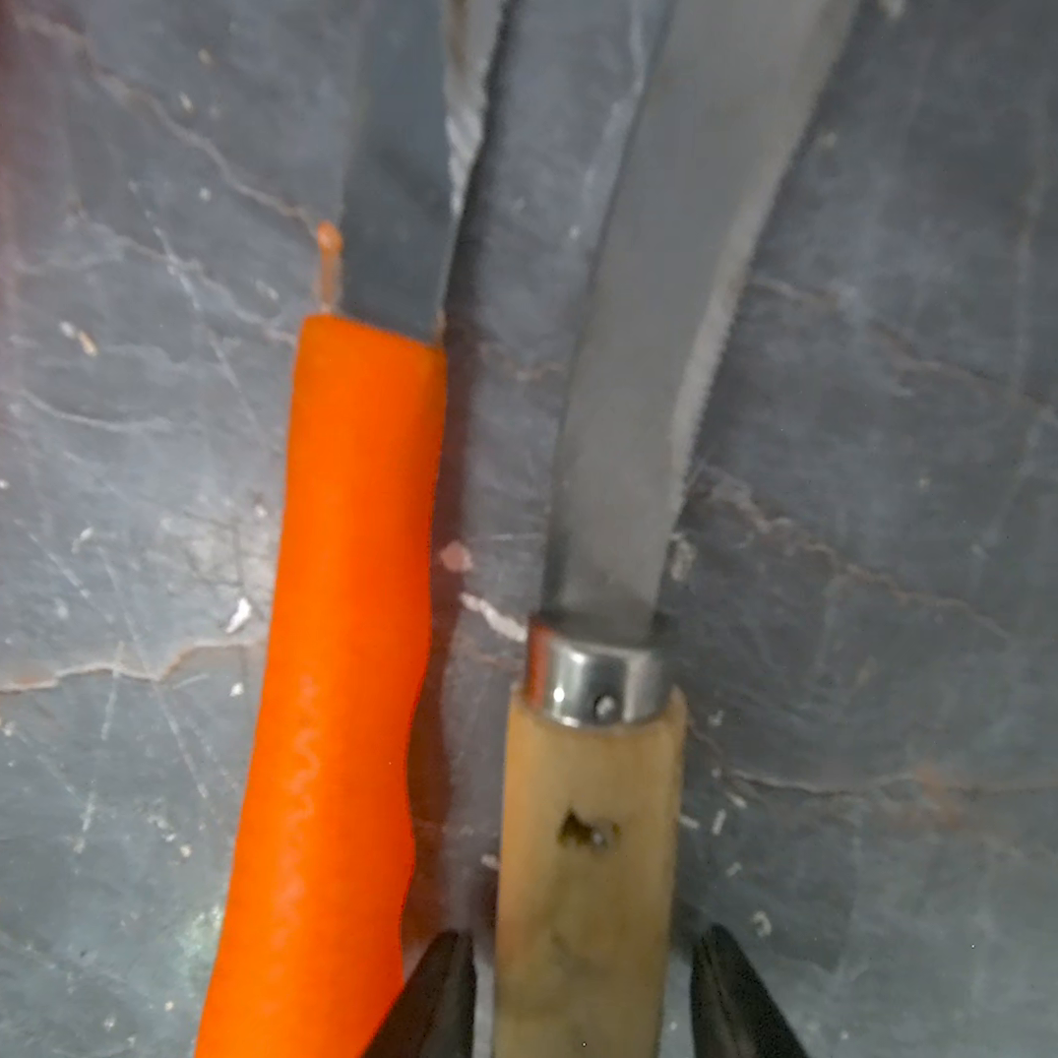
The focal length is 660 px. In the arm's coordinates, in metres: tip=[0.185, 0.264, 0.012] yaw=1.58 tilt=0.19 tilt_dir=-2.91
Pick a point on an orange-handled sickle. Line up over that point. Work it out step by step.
Orange-handled sickle: at (332, 716)
Where the gripper would land: (589, 967)
Gap right in the picture ≈ -0.030 m
Gap up in the picture ≈ 0.040 m
Picture right, in the arm's axes = (cos(yaw), sin(yaw)) = (cos(1.58), sin(1.58)) = (-0.009, 1.000)
Picture up, in the arm's axes = (-sin(yaw), cos(yaw)) = (-1.000, -0.009)
Move = gap right · picture right + gap up · picture up = -0.030 · (-0.009, 1.000) + 0.040 · (-1.000, -0.009) = (-0.040, -0.030) m
New position = tip + move = (0.185, 0.264) + (-0.040, -0.030) = (0.145, 0.234) m
Length of the move = √((-0.040)² + (-0.030)²) = 0.050 m
Lined up to begin with (within 0.02 m)? 0.050 ≥ 0.02, so no
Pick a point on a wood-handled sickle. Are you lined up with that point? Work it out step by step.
Wood-handled sickle: at (588, 818)
Where the gripper would land: (589, 967)
Gap right in the picture ≈ 0.000 m
Gap up in the picture ≈ 0.034 m
Picture right, in the arm's axes = (cos(yaw), sin(yaw)) = (cos(1.58), sin(1.58)) = (-0.009, 1.000)
Picture up, in the arm's axes = (-sin(yaw), cos(yaw)) = (-1.000, -0.009)
Move = gap right · picture right + gap up · picture up = 0.000 · (-0.009, 1.000) + 0.034 · (-1.000, -0.009) = (-0.034, 0.000) m
New position = tip + move = (0.185, 0.264) + (-0.034, 0.000) = (0.151, 0.264) m
Length of the move = √((-0.034)² + 0.000²) = 0.034 m
Lined up (within 0.02 m)? 0.034 ≥ 0.02, so no
